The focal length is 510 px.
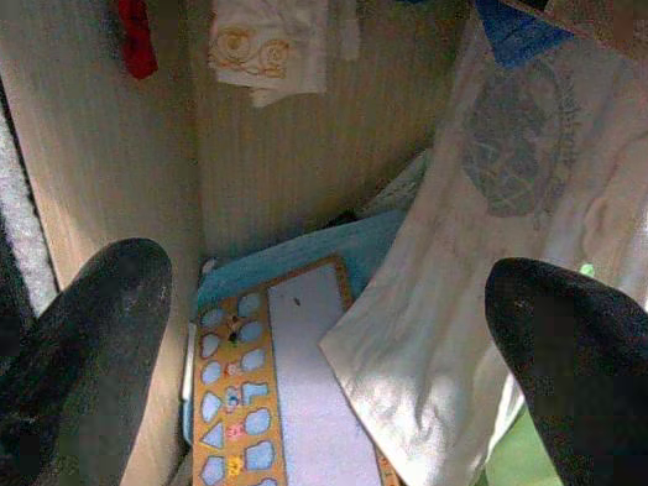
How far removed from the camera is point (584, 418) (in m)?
0.07

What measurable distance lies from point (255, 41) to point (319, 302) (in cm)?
34.4

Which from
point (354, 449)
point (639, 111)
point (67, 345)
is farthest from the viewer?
point (354, 449)

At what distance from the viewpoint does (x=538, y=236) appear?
1.260ft

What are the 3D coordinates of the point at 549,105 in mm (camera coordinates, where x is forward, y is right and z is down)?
(376, 166, -101)

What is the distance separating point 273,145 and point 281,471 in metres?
0.40

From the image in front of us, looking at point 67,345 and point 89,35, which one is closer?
point 67,345

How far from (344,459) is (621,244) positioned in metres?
0.34

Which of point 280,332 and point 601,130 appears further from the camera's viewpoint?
point 280,332

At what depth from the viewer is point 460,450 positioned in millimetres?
453

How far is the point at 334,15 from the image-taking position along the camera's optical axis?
521 millimetres

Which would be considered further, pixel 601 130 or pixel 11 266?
pixel 601 130

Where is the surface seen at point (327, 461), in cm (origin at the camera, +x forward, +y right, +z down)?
(51.2, 0.3, 22.1)

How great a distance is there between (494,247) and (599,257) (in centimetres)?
12.9

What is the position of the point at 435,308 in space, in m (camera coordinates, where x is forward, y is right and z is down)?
(0.512, 0.111, 0.066)

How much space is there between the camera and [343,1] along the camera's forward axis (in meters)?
0.51

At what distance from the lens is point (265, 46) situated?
1.293 ft

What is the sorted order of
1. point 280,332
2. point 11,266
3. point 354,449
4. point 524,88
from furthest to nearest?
point 280,332 → point 354,449 → point 524,88 → point 11,266

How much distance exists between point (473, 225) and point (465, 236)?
1.5 centimetres

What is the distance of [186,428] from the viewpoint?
2.008ft

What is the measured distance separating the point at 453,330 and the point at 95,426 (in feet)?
1.48

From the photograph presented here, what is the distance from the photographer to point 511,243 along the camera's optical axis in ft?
1.37

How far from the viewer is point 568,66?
1.177 ft
